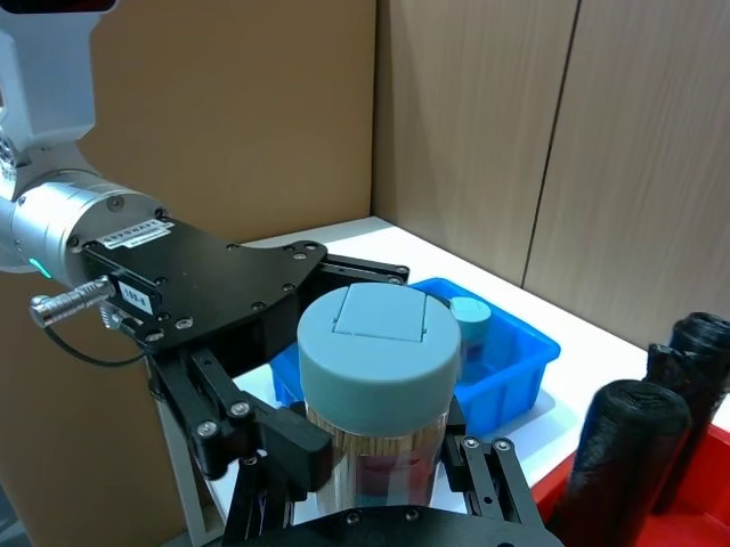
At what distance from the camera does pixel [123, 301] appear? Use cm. I'd say 18.7 cm.
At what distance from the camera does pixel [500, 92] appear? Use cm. I'd say 62.8 cm.
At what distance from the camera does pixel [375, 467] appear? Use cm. I'd say 12.4 cm.
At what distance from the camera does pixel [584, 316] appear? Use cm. I'd say 60.5 cm.
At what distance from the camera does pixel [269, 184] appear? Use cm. I'd say 78.5 cm.
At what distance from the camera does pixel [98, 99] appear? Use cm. I'd say 59.1 cm.
